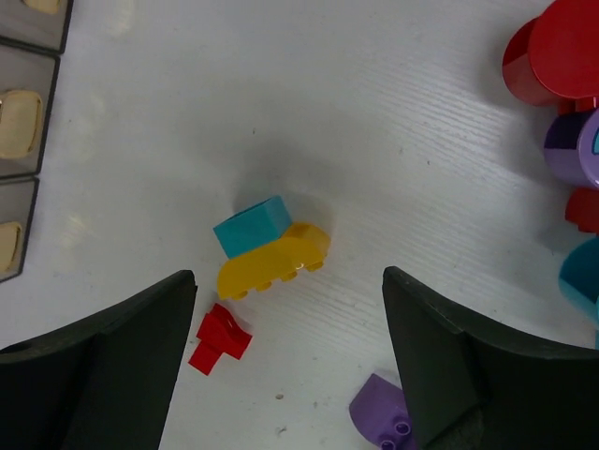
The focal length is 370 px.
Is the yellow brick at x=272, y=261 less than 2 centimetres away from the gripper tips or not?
no

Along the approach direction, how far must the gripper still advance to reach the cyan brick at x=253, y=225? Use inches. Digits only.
1.6

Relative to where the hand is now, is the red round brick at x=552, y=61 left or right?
right

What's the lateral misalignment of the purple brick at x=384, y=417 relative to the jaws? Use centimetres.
5.4 right

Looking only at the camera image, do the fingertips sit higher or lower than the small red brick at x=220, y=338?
higher

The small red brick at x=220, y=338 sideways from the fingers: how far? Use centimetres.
4.5 left

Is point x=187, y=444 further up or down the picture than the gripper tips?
down

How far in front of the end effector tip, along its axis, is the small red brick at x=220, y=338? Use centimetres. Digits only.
1.4

